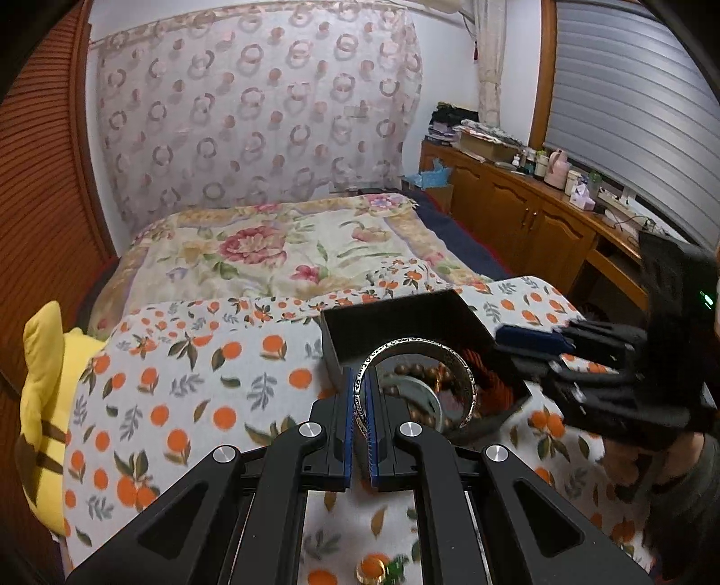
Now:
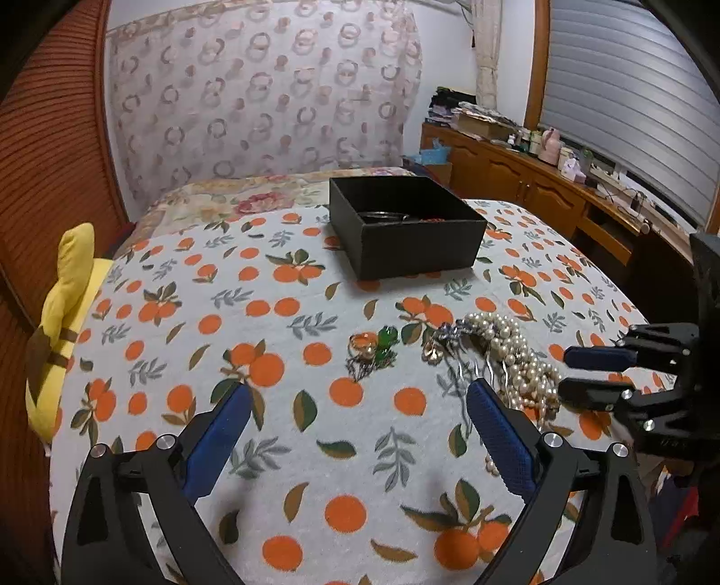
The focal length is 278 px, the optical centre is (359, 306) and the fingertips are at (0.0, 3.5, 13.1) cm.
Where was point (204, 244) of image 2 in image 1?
[169, 387]
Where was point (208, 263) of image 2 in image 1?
[177, 428]
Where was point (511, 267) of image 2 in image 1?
[541, 412]
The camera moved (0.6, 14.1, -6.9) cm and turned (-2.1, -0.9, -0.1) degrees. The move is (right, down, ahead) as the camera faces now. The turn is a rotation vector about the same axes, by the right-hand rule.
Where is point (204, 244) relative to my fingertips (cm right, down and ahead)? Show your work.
In image 1: (169, 387)
Lens distortion: too large to triangulate
Depth ≈ 28.4 cm
Right of the camera ≈ -18.3 cm
Down from the camera ≈ -7.3 cm
From the fingertips = (right, down, depth) - fingertips = (-18.3, -7.3, 28.4) - (0.0, 3.5, 13.1) = (-18.3, -10.8, 15.3) cm
Between the fingers? no
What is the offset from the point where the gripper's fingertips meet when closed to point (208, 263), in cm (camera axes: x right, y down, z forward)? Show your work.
In image 1: (177, 428)
Lens distortion: too large to triangulate
Depth ≈ 25.6 cm
Right of the camera ≈ -15.8 cm
Down from the camera ≈ -4.4 cm
From the fingertips = (right, down, depth) - fingertips = (-15.8, -4.4, 25.6) - (0.0, 3.5, 13.1) = (-15.8, -7.9, 12.5) cm
Between the fingers? no
